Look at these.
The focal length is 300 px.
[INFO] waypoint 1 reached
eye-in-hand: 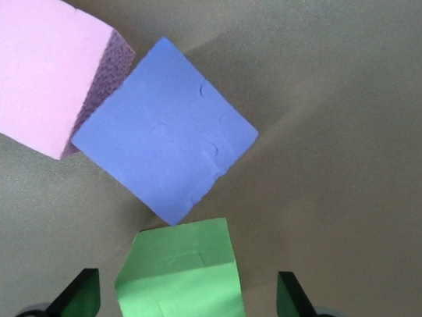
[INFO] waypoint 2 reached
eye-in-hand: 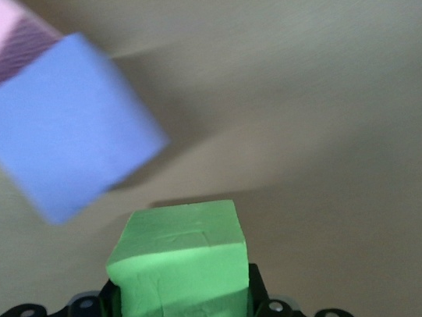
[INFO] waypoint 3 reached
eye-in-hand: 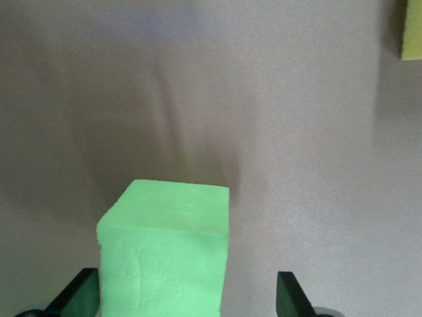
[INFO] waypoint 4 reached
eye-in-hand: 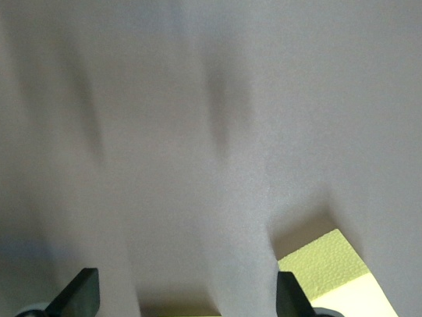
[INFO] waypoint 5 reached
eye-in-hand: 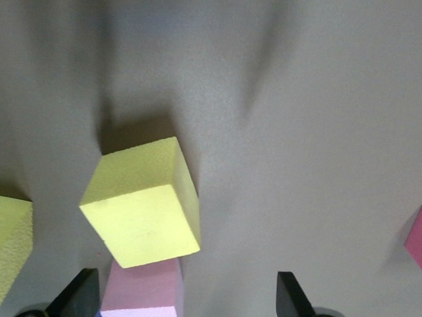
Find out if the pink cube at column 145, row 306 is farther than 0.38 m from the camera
No
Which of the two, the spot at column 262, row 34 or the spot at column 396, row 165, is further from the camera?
The spot at column 396, row 165
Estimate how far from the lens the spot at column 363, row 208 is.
0.272 m
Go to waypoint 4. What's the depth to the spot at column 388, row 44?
0.213 m
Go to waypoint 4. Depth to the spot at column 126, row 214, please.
0.251 m
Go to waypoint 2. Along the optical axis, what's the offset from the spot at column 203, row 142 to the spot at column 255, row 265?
-0.042 m
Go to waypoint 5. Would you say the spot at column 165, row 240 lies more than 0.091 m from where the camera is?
Yes
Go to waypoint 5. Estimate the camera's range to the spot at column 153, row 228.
0.196 m
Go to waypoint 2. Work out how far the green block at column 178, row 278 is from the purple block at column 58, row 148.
0.074 m
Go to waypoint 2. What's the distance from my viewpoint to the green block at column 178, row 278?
0.121 m
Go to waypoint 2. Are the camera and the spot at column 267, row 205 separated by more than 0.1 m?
Yes
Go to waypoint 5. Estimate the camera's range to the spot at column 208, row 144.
0.229 m
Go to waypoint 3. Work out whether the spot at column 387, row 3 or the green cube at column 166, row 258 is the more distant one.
The spot at column 387, row 3
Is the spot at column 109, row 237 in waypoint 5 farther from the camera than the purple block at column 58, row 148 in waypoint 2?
Yes
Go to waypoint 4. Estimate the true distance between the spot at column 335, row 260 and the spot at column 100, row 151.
0.200 m
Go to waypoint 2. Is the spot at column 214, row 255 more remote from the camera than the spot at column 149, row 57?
No
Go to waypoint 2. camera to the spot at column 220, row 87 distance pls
0.188 m
